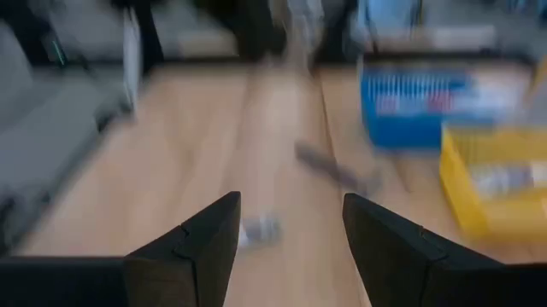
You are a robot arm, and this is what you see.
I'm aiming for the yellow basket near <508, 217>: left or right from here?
right
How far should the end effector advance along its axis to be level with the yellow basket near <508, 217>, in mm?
99
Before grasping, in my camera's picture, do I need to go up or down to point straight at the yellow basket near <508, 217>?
down
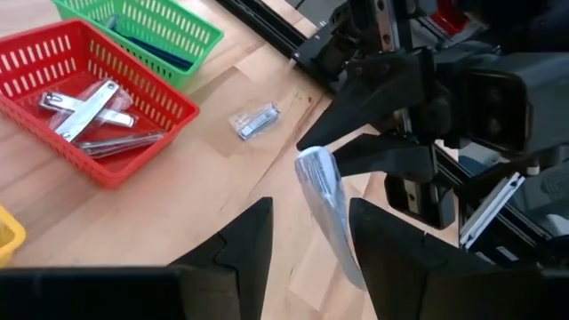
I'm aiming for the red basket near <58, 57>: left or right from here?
left
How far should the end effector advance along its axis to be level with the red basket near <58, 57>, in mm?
202
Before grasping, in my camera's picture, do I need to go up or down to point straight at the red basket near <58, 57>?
up
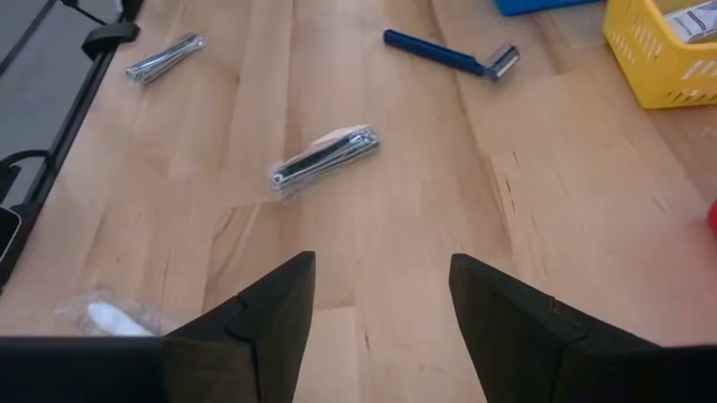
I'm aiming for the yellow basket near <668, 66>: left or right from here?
right
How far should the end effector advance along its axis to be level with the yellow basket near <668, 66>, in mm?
126
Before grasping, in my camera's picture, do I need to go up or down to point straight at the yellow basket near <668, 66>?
up
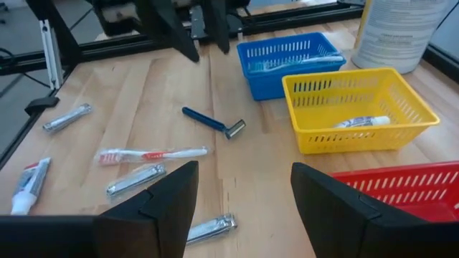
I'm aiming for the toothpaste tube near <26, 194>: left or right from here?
left
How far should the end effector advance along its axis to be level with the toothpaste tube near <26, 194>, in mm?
151
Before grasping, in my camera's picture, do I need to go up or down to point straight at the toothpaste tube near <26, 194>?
down
